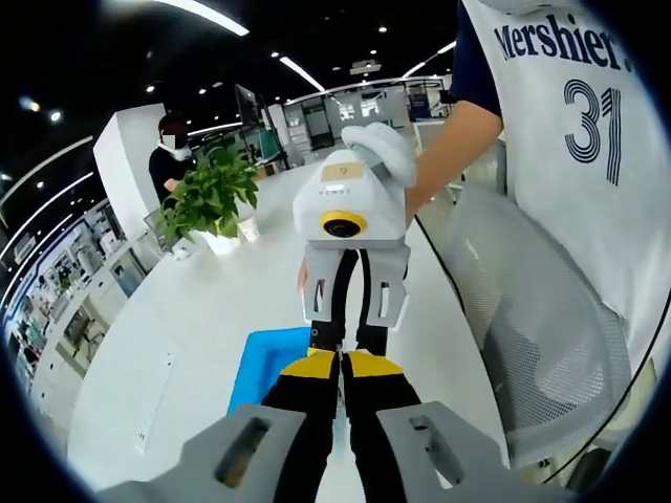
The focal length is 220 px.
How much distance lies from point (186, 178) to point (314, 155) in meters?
5.482

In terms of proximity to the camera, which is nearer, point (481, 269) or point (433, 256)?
point (481, 269)

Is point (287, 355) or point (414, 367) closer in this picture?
point (414, 367)

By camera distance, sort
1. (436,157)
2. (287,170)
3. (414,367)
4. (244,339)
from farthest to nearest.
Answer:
(287,170), (244,339), (414,367), (436,157)

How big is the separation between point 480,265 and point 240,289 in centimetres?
52.2

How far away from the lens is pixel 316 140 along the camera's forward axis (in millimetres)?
5523

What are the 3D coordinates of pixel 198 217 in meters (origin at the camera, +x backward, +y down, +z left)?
(-0.549, -0.106, 0.412)

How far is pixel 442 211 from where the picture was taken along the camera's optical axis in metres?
2.125

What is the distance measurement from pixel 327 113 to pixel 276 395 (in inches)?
251.36

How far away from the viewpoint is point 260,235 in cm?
74.6

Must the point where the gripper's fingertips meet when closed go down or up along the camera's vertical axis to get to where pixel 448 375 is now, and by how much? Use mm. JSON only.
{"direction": "down", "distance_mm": 102}

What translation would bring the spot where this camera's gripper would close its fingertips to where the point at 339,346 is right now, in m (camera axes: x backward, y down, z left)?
(-0.044, 0.012, 0.004)

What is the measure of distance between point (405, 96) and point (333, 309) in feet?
21.649

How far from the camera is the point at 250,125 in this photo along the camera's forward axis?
144.0cm

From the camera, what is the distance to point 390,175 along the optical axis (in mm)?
130

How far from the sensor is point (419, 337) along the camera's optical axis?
298mm

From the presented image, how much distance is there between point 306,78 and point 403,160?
573.4 centimetres

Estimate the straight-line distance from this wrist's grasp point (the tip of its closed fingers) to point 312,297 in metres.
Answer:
0.066

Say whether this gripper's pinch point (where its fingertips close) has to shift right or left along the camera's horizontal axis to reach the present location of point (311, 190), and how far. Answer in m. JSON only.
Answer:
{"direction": "left", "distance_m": 0.019}

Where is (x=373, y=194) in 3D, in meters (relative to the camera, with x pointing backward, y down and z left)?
(-0.117, -0.032, -0.019)

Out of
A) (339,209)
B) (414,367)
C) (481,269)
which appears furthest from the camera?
(481,269)

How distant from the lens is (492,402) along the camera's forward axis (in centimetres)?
17.8

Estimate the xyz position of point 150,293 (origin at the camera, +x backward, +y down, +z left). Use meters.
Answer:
(-0.618, 0.157, 0.735)

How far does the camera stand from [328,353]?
11.3 centimetres

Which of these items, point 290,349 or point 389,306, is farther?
point 290,349

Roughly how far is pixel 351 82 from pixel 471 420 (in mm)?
6542

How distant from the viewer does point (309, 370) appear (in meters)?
0.087
